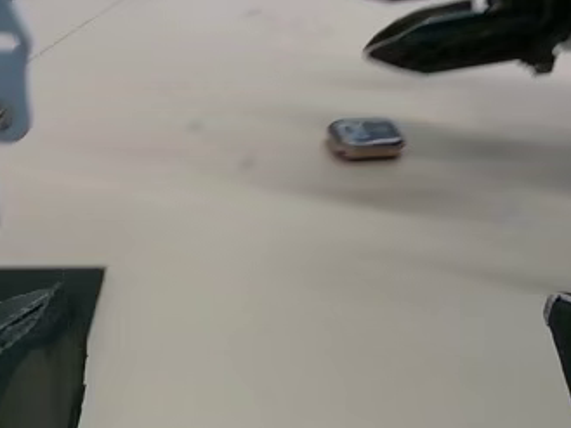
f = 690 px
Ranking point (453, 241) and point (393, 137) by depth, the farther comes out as point (393, 137).
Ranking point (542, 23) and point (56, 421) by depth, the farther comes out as point (542, 23).
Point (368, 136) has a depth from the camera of 0.37 meters.
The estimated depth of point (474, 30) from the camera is 0.34 meters.
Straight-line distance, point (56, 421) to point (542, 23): 0.33 meters.
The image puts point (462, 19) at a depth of 0.34 meters.
